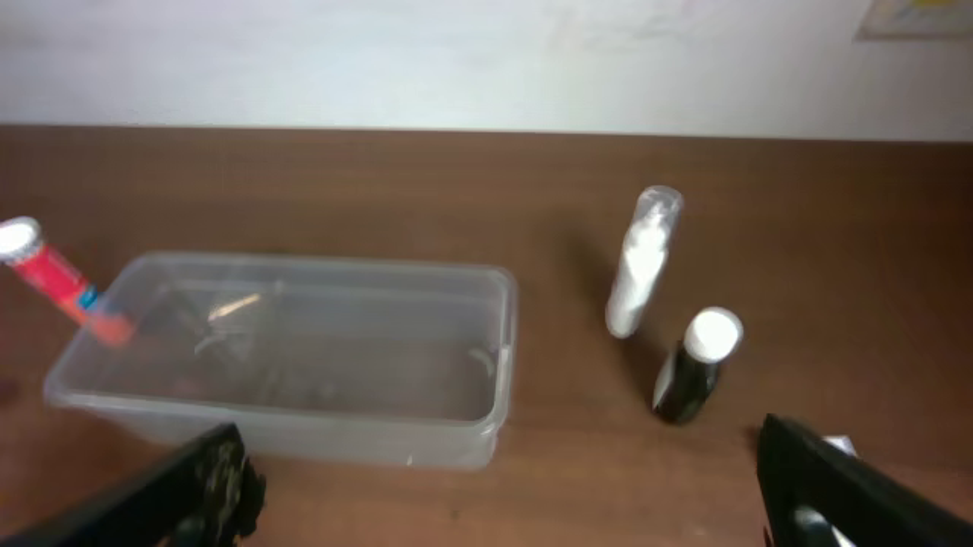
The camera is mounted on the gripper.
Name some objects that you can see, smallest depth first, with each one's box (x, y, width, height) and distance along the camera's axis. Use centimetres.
1. black bottle white cap: [684, 307, 59, 56], 32.4 cm
2. clear plastic bottle: [607, 185, 76, 154], 37.1 cm
3. clear plastic container: [44, 254, 473, 214], 44.7 cm

